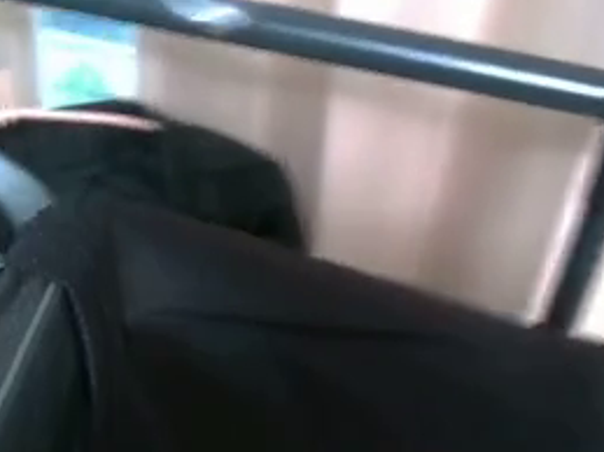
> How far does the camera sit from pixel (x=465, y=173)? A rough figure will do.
60 cm.
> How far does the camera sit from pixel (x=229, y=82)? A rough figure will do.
59 cm.
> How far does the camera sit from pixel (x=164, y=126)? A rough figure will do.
51 cm.
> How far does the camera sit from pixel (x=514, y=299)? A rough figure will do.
63 cm.
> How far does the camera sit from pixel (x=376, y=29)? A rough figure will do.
37 cm.
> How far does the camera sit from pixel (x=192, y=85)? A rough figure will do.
60 cm.
